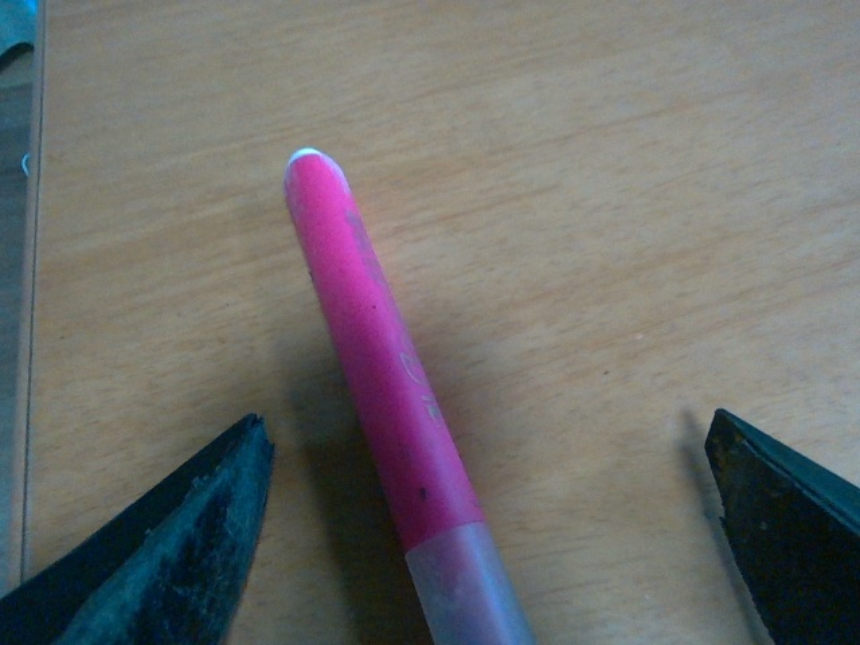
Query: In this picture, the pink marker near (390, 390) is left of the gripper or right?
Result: I'd say left.
